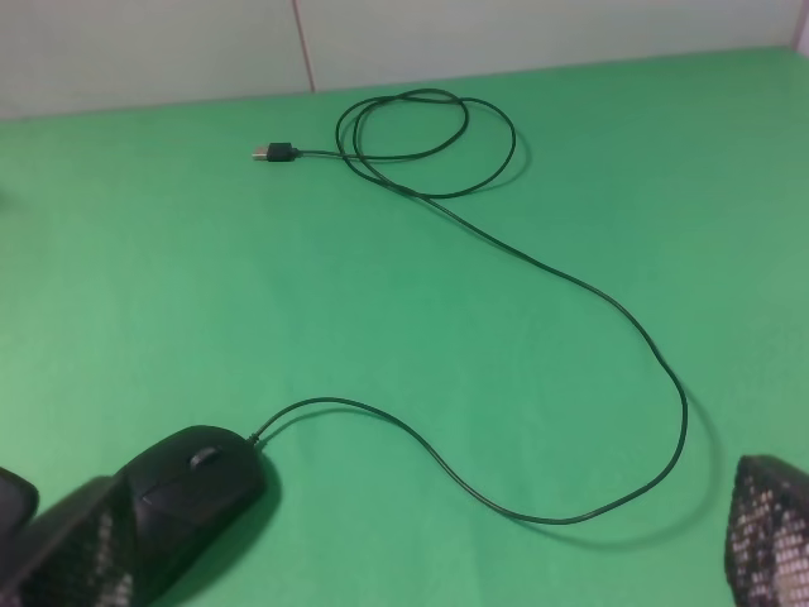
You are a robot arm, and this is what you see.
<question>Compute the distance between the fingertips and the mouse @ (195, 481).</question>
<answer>~29.1 cm.</answer>
